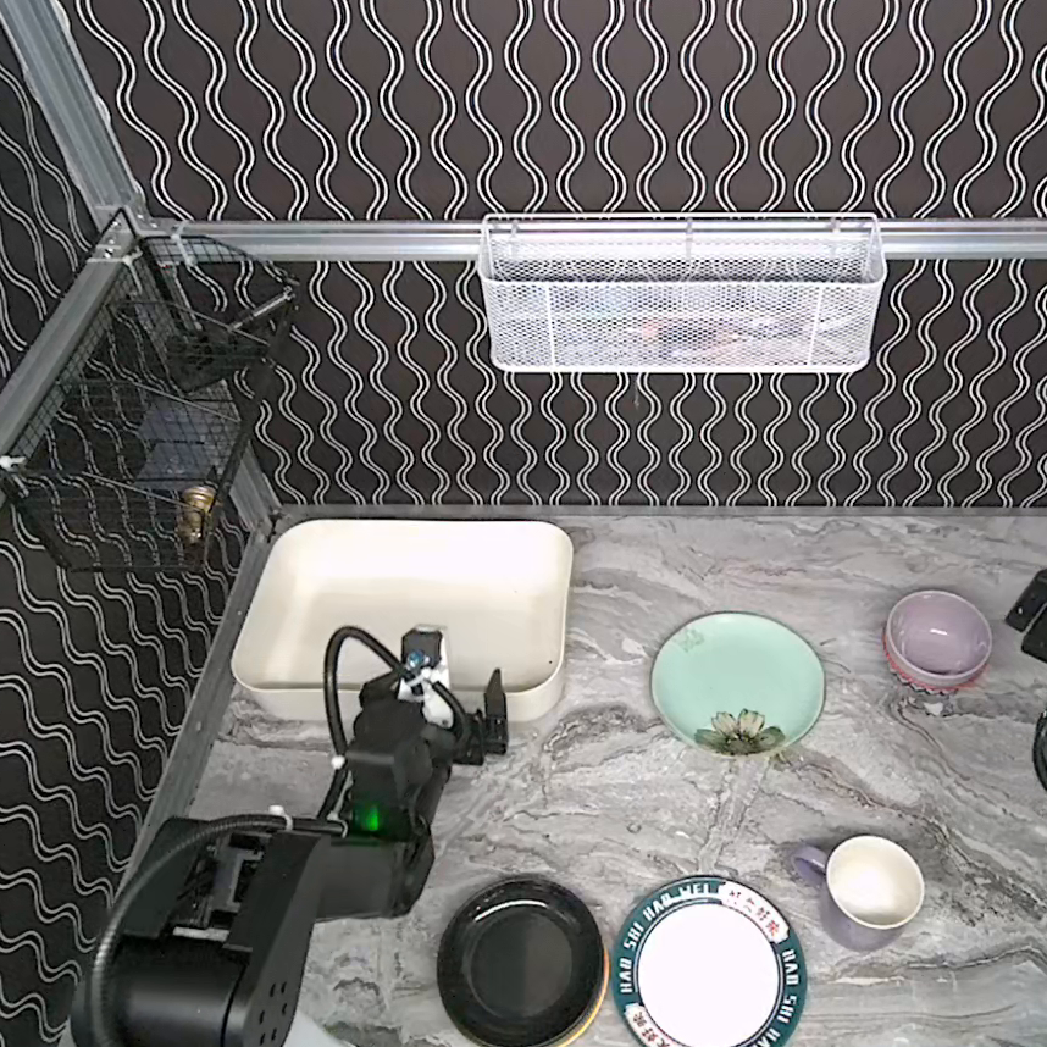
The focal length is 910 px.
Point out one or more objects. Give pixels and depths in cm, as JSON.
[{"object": "lilac ceramic bowl", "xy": [934, 640], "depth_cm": 104.7}, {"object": "white plate green rim", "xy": [712, 973], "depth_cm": 85.4}, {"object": "black round plate", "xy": [504, 957], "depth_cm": 84.4}, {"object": "black wire basket", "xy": [123, 458], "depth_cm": 94.9}]
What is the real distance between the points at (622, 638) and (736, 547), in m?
0.214
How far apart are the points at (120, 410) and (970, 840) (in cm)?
99.2
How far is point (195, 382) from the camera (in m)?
0.934
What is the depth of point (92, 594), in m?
0.902
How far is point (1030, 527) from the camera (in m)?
1.208
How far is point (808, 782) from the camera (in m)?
0.980
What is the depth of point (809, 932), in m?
0.878
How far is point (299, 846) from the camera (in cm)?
50.3
